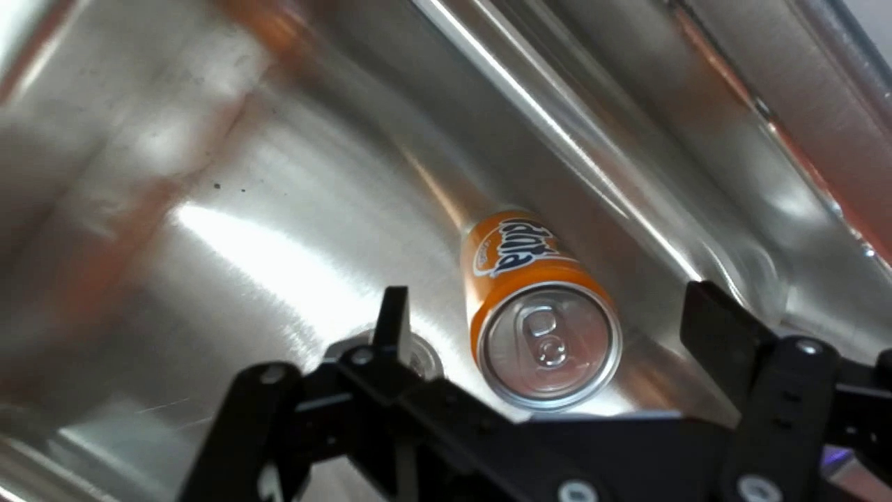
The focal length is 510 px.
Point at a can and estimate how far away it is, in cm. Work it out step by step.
Location: (546, 335)
Edges: (471, 351), (587, 273)
Size in pixels = sqrt((587 - 471)**2 + (351 - 273)**2) = 140 px
Actual size ~ 4.8 cm
Depth = focal length * actual size / size in pixels = 510 * 4.8 / 140 = 17.5 cm
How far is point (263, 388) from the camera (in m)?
0.10
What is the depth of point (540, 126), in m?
0.25
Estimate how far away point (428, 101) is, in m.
0.25
